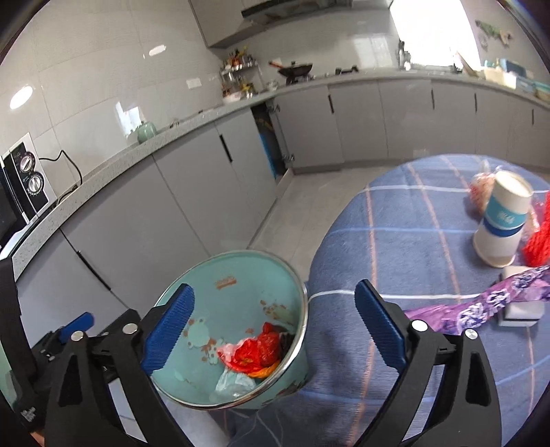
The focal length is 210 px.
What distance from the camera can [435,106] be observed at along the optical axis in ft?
3.371

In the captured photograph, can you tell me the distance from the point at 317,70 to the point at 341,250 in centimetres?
209.0

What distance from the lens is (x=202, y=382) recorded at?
0.247m

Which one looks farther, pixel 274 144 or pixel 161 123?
pixel 274 144

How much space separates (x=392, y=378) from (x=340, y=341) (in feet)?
0.171

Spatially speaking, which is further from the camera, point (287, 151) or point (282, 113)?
point (287, 151)

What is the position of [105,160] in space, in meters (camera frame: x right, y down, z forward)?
(-0.923, -0.360, 0.865)

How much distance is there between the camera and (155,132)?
1.035 m

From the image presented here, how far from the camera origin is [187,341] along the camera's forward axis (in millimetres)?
289

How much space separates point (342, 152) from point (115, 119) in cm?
164.2

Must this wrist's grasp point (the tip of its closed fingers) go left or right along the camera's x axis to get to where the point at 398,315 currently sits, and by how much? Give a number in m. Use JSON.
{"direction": "right", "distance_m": 0.050}

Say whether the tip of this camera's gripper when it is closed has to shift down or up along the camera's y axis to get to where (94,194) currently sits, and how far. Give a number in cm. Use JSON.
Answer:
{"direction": "up", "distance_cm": 12.1}

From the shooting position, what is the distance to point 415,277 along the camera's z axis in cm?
16.4

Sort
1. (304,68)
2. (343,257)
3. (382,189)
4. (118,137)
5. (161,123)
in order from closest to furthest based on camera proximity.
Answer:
(343,257) → (382,189) → (118,137) → (161,123) → (304,68)

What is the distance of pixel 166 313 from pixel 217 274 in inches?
9.80

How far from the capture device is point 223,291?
1.095 ft

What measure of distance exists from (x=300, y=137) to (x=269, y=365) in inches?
64.59

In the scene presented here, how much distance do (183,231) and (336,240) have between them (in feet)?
2.142

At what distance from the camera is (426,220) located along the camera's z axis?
21.2 cm

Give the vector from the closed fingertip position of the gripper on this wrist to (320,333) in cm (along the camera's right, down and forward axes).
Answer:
(3.7, 4.9, 2.1)

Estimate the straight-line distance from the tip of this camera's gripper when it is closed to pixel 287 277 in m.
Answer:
0.127

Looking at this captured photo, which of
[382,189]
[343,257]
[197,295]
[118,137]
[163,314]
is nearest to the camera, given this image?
[163,314]

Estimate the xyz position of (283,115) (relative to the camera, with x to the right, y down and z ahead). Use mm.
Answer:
(86, -883, 1533)

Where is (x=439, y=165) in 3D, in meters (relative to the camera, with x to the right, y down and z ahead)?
(0.307, -0.111, 0.290)

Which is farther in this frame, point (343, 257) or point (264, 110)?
point (264, 110)

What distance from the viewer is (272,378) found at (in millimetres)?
142

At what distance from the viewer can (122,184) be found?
510mm
